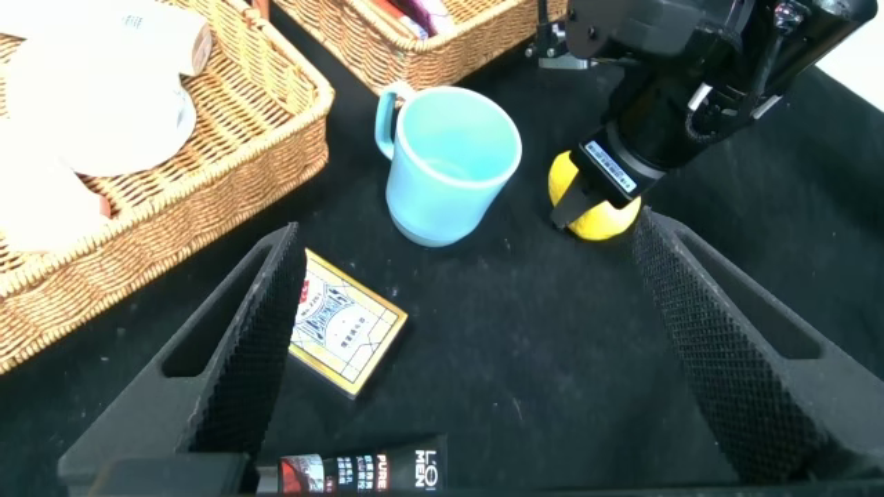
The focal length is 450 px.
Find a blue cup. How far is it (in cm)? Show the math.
Location: (452, 152)
Endpoints: (439, 246), (452, 87)
Size in the image = √((452 - 439)² + (246 - 87)²) = 160 px
Actual size ≈ 11.1 cm
Distance from the camera = focal length × actual size / size in the image = 450 × 11.1 / 160 = 31.2 cm
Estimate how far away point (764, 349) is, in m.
0.076
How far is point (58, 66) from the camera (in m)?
0.291
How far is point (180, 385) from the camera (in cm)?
7.1
